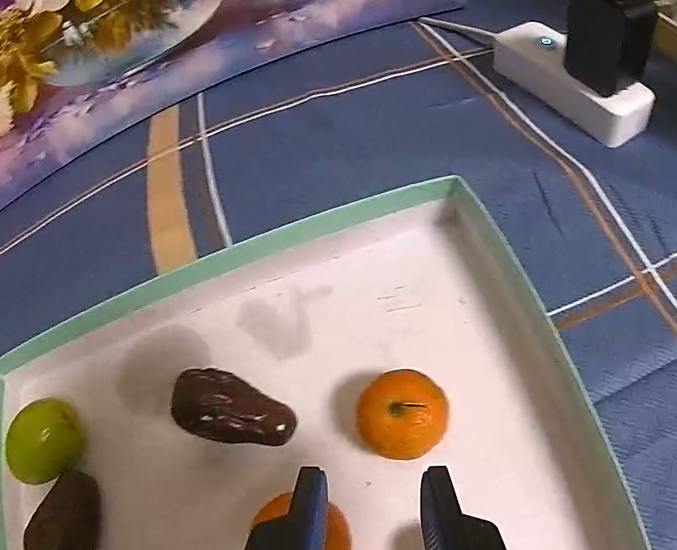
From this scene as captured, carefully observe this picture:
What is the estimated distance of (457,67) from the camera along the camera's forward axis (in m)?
0.330

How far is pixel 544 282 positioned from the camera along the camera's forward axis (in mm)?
218

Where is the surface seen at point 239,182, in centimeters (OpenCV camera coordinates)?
(-6.1, -5.8, 29.1)

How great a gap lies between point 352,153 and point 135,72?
211 millimetres

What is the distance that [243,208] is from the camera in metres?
0.277

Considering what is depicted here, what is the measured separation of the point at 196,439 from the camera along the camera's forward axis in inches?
8.17

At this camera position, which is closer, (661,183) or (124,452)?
(124,452)

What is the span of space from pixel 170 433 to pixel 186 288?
0.074 metres

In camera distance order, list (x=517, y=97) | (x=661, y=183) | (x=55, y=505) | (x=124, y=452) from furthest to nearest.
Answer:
(x=517, y=97) → (x=661, y=183) → (x=124, y=452) → (x=55, y=505)

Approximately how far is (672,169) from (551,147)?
0.081 meters

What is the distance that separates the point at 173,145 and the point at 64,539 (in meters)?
0.274

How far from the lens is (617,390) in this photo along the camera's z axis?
0.181m

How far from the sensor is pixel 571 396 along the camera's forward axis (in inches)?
6.47

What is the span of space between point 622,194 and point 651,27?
10.9 cm

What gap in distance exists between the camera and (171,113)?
37.2 centimetres

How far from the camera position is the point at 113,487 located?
20.2 cm

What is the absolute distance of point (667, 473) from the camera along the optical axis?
154 millimetres

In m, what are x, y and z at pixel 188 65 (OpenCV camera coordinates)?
(-0.125, -0.180, 0.362)

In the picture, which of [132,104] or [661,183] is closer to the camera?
[661,183]

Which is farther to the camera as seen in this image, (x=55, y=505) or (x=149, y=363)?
(x=149, y=363)

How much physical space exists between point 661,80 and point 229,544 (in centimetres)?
42.6

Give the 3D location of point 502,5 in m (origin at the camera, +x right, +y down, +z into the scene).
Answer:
(0.147, -0.263, 0.385)

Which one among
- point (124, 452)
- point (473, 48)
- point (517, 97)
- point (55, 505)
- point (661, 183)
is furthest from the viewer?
point (473, 48)
